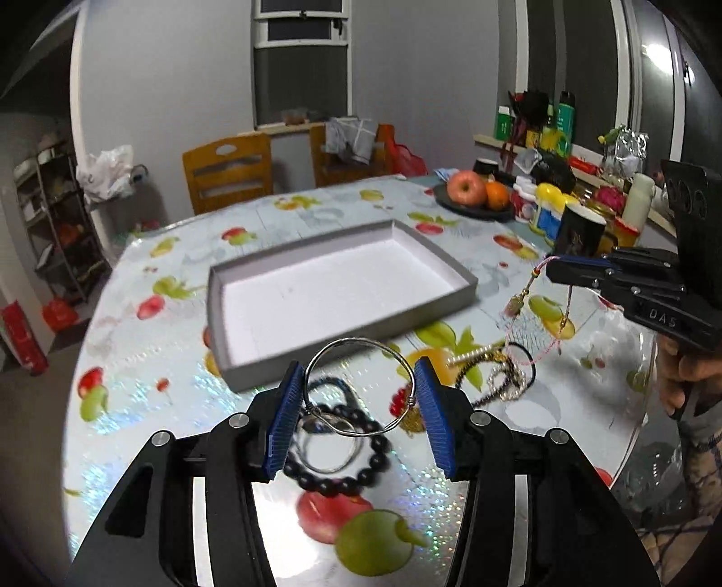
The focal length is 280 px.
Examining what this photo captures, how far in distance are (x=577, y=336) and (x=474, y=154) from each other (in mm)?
1102

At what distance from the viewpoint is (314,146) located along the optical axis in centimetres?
114.8

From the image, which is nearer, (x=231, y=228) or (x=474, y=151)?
(x=231, y=228)

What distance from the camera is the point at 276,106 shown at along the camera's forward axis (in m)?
1.134

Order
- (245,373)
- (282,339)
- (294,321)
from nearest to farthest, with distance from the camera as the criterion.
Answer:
(245,373)
(282,339)
(294,321)

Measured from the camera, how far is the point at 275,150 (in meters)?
1.207

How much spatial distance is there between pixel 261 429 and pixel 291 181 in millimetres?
1463

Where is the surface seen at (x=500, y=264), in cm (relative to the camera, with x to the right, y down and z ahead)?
(22.5, -5.6, 41.0)

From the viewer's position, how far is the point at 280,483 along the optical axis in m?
0.170

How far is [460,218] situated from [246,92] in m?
1.168

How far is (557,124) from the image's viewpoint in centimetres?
68.3

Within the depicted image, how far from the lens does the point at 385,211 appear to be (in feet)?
1.856

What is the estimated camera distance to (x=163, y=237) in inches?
20.02

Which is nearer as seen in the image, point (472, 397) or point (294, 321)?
point (472, 397)

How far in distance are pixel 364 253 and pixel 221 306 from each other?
0.221 meters

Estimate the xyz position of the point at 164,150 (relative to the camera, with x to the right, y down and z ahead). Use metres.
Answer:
(-0.930, -0.696, 0.923)

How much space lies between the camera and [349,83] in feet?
3.844

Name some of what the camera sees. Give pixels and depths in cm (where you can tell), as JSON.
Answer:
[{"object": "black bead bracelet", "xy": [336, 474]}, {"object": "empty grey tray", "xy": [465, 282]}, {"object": "pink cord bracelet", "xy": [548, 334]}, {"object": "silver wire bangle", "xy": [356, 348]}, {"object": "black mug", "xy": [577, 230], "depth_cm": 33.3}, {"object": "fruit plate", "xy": [474, 211], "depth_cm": 53.6}]
